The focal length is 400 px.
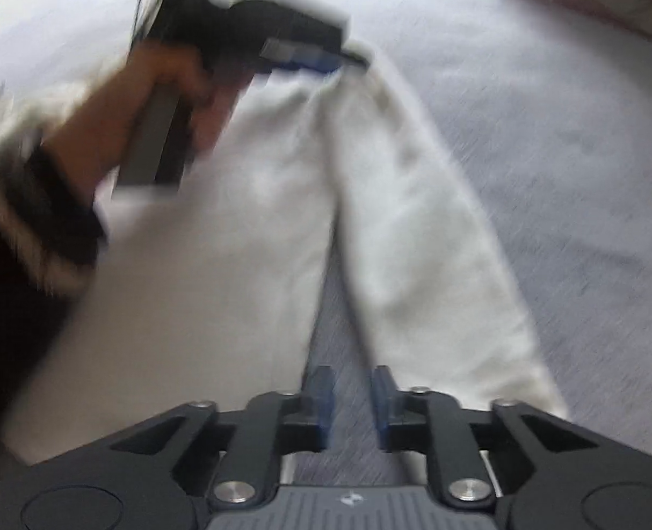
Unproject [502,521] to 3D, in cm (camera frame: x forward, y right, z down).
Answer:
(4.7, 2.6, 3.8)

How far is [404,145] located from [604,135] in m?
0.214

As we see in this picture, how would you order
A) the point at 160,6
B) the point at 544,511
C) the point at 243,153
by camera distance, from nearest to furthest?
the point at 544,511 < the point at 160,6 < the point at 243,153

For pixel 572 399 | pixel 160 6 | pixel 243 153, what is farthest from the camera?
pixel 243 153

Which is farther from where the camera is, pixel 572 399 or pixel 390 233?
pixel 390 233

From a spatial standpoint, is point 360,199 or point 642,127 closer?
point 360,199

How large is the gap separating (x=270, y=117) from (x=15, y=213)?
0.725 ft

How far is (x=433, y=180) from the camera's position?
0.268 m

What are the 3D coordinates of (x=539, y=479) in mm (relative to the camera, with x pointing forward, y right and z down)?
(52, 35, 35)

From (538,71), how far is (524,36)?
12.0 centimetres

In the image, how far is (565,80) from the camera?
371mm

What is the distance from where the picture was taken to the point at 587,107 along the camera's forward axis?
1.102 ft

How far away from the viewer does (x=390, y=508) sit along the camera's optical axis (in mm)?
52

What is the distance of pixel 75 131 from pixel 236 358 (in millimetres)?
171

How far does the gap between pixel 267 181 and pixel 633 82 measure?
1.650 feet

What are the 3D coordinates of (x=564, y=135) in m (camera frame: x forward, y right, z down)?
(0.306, 0.215, -0.121)

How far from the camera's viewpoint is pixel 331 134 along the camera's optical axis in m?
0.304

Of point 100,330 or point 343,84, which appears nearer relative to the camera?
point 100,330

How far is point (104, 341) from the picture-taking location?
0.696 ft

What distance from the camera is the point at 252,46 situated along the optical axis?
0.220 meters

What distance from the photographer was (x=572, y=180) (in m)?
0.271

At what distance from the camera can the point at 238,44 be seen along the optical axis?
0.218m

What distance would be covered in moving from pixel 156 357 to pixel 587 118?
42.6cm
